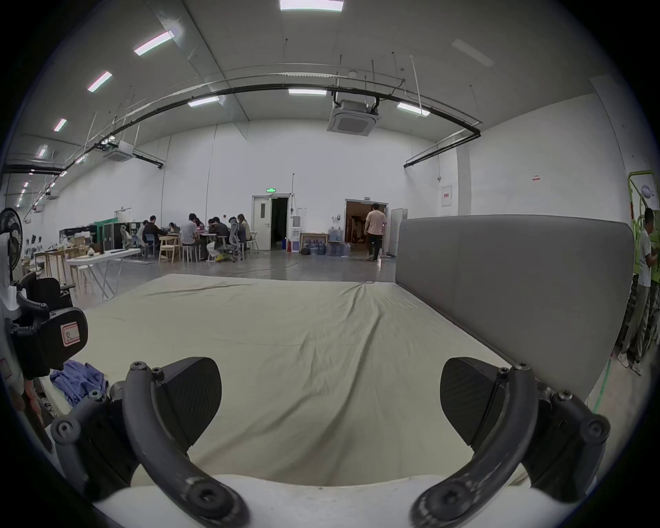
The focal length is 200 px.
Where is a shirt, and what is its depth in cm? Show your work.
Location: (376, 220)
Endpoints: (375, 235), (376, 209)
Apparent size = √((376 - 375)² + (235 - 209)²) = 26 px
Physical size ≈ 82.0 cm
Depth = focal length · physical size / apparent size = 200 · 82.0 / 26 = 630.8 cm
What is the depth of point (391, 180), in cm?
709.3
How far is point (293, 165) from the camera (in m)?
6.605
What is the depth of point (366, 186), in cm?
704.7
